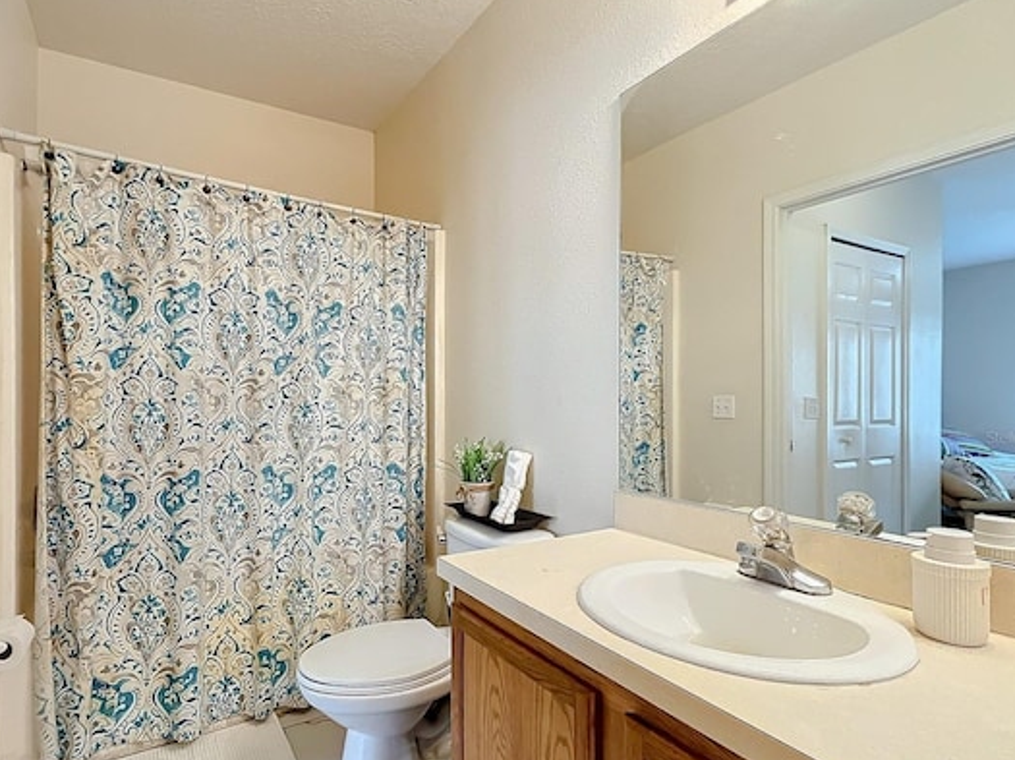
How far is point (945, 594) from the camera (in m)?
0.723
